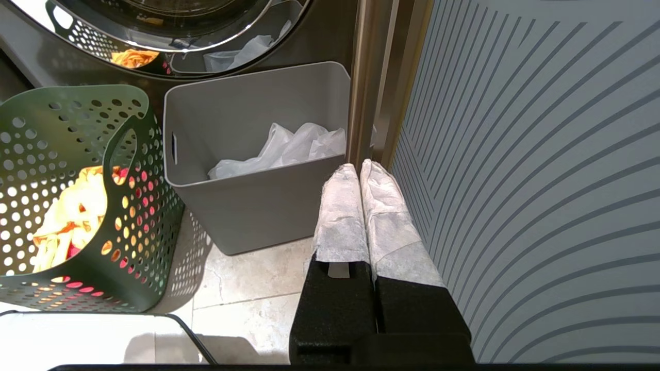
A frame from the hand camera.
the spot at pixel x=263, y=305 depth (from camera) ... 700 millimeters
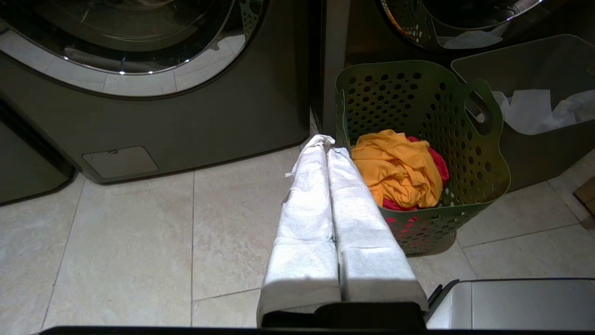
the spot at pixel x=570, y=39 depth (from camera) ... 757 millimeters
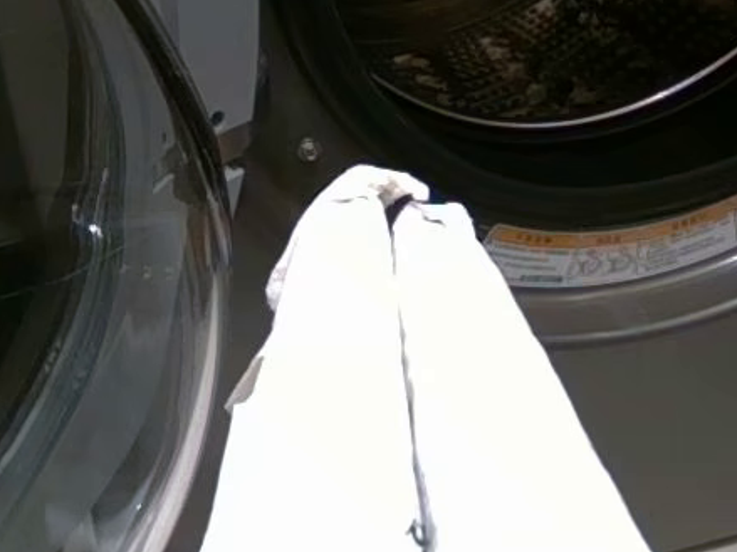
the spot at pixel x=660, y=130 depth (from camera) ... 713 millimeters
